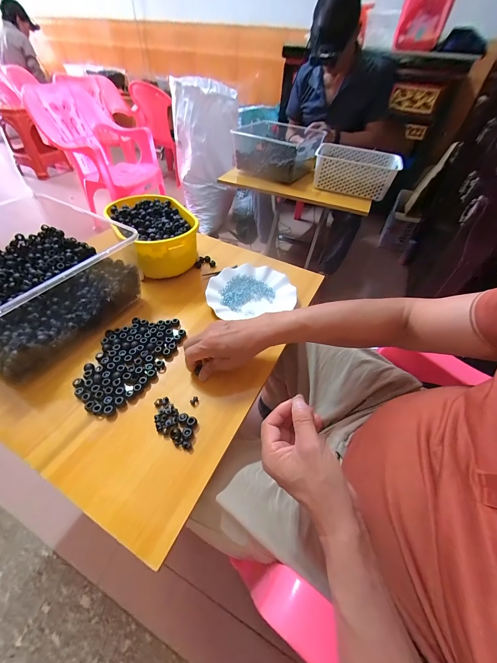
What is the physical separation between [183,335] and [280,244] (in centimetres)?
135.2

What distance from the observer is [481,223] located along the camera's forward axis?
0.705m

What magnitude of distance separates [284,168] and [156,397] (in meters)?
1.051

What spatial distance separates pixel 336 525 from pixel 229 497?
0.150 meters

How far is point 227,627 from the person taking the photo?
58.0 centimetres

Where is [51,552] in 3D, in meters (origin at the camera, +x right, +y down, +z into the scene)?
(-0.497, 0.556, 0.646)

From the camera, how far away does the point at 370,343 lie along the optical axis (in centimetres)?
41.0

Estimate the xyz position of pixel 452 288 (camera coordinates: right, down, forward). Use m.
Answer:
(0.684, -0.144, 0.861)

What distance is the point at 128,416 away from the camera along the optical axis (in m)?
0.373

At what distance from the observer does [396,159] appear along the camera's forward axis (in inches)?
39.39

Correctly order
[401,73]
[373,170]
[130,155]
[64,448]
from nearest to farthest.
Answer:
[64,448]
[373,170]
[401,73]
[130,155]

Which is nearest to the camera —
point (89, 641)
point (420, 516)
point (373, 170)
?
point (420, 516)

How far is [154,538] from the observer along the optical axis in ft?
0.937

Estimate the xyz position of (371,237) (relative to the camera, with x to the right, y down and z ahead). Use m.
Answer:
(0.819, -0.629, 1.710)

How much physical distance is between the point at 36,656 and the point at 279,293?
0.916 m

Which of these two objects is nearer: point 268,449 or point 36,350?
point 268,449

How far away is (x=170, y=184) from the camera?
8.150 feet

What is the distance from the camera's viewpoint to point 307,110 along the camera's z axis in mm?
1318

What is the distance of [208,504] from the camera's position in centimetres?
33.4

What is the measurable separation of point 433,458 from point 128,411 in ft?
1.267

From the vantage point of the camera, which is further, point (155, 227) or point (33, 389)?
point (155, 227)

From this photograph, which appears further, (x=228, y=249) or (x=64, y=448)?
(x=228, y=249)

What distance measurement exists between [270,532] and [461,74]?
7.478 ft
